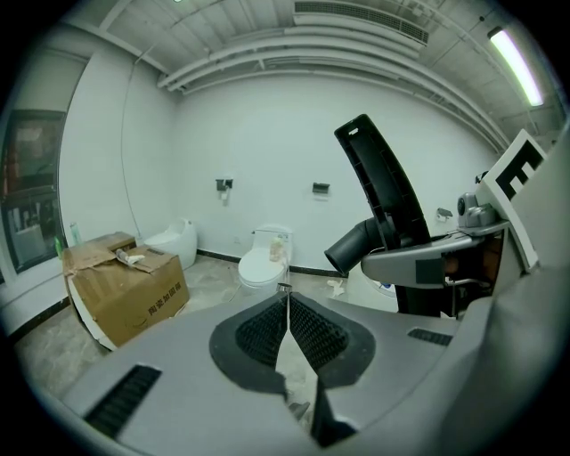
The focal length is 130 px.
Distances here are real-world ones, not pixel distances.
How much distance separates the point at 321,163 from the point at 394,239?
4.699 feet

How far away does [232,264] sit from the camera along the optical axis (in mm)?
1684

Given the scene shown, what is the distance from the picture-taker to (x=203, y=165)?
149.5 centimetres

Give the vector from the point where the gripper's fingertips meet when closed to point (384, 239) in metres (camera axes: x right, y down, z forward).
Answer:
(0.092, -0.040, 0.010)

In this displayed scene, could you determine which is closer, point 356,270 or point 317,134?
point 356,270

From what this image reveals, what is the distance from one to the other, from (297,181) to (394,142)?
4.147 feet

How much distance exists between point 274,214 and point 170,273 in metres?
1.160

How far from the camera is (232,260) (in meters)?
1.745

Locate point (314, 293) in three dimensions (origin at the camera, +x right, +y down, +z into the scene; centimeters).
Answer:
(29.1, 71.0, 131.1)

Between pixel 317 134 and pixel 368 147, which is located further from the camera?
pixel 317 134

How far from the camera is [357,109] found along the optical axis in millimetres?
1128

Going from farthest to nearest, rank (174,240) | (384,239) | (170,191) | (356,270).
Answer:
(170,191), (174,240), (356,270), (384,239)

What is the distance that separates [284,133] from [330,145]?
1.716ft

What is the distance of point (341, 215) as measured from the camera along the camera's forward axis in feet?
4.736

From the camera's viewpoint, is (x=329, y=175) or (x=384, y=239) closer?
(x=384, y=239)

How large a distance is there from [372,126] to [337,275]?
5.678ft

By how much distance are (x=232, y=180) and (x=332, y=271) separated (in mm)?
1653

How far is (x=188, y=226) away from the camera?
1.403 meters

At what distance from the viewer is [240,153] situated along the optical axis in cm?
141.5

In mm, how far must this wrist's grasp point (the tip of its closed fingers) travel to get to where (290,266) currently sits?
1616

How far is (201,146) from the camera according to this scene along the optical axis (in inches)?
56.66

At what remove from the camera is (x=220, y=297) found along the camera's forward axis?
1.126 m

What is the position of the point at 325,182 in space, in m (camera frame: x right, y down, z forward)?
(0.415, -0.477, 1.385)

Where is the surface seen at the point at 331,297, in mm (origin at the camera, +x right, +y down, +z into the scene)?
(461, 735, 1258)

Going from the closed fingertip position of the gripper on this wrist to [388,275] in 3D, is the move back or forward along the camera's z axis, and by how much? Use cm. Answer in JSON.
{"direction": "back", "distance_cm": 1.9}

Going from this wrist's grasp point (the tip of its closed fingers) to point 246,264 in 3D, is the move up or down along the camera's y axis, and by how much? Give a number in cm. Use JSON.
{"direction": "down", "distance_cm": 23.3}

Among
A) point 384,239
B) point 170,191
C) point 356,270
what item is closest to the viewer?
point 384,239
